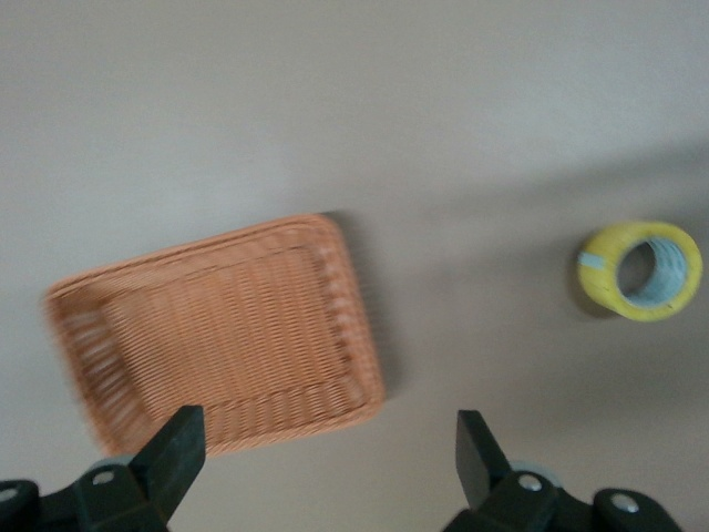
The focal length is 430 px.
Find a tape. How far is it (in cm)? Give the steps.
Position in the image: (603, 282)
Endpoints: (639, 222), (639, 320)
Span in the image = 320 - 222 = 98 px
Physical span ≈ 11.1 cm
Distance = focal length × physical span / span in the image = 430 × 11.1 / 98 = 48.7 cm
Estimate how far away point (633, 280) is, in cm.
51.7
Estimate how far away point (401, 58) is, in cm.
47.7
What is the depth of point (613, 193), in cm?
50.0
